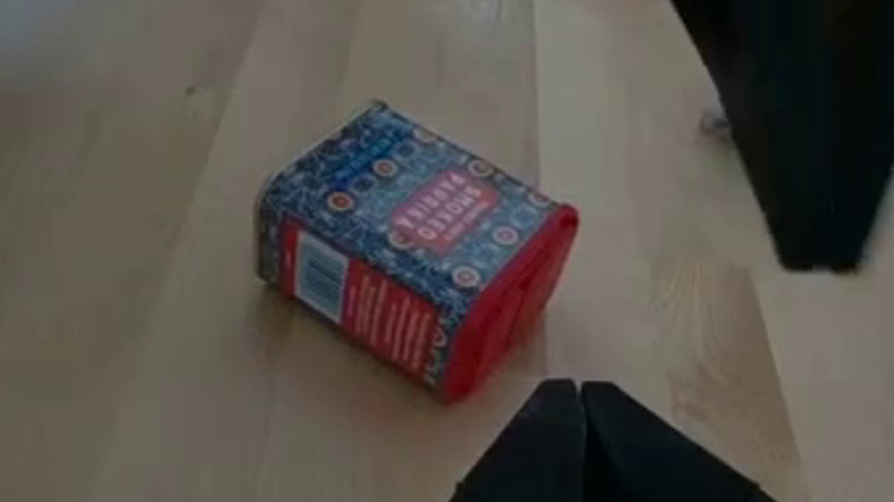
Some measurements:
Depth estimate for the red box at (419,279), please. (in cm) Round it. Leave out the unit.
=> 24
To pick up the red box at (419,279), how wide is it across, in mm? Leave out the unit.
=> 92
